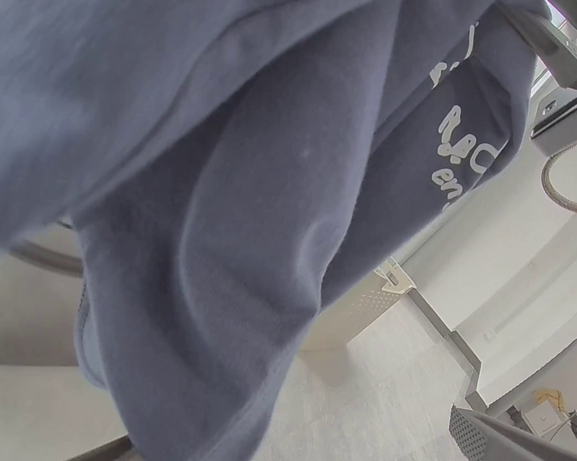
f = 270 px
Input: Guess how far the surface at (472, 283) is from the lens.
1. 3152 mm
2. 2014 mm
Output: 2
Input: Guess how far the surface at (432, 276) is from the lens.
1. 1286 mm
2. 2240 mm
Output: 2
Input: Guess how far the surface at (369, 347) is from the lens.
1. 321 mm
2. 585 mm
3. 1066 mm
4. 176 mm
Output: 3
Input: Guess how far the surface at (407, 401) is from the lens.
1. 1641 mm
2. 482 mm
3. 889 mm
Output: 3
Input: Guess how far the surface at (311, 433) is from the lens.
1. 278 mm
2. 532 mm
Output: 2
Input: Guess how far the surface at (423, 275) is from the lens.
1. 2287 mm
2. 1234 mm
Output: 1
